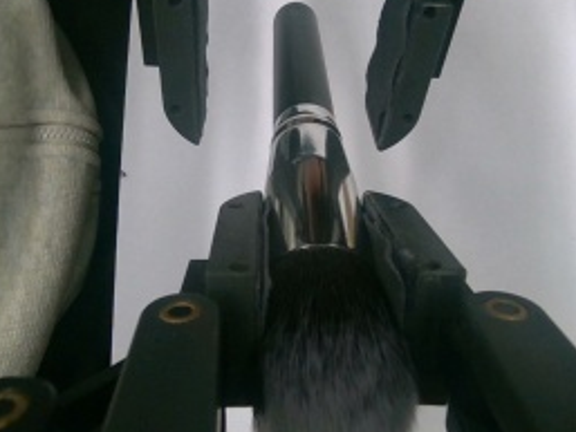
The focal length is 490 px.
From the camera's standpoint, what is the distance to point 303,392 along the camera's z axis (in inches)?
2.69

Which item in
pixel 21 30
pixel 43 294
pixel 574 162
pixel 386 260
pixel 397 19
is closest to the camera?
pixel 386 260

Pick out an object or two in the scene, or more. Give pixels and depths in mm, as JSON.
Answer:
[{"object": "makeup brush", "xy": [312, 200], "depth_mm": 92}]

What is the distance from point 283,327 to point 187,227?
5.96 inches

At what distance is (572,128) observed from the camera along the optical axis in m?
0.216

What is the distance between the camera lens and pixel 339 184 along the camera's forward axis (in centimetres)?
9.4

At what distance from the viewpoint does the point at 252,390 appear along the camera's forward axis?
0.073m

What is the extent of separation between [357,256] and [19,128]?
23.5cm

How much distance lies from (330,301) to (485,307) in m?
0.022

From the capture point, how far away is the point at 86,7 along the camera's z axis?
34.1 cm

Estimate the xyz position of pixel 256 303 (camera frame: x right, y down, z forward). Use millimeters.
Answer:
(-5, 13, 75)

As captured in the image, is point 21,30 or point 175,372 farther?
point 21,30

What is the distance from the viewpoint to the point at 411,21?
0.333 feet

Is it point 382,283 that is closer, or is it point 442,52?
point 382,283

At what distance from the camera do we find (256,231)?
9.0 centimetres

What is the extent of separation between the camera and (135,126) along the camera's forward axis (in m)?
0.222

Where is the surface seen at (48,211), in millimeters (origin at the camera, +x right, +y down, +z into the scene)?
(-124, -2, 246)
